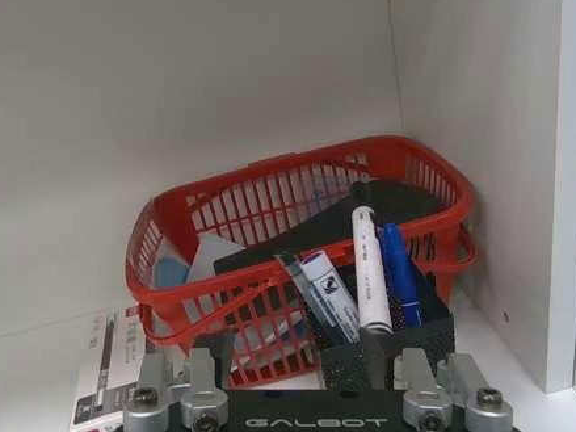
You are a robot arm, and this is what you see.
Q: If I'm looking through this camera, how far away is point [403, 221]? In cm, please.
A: 38 centimetres.
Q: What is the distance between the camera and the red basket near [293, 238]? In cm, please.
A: 46 centimetres.
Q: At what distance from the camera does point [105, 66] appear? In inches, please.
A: 17 inches.
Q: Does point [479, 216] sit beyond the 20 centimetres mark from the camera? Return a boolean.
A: True
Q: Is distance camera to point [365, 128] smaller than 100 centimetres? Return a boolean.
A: True
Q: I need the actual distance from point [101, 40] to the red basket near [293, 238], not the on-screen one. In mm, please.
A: 232 millimetres.
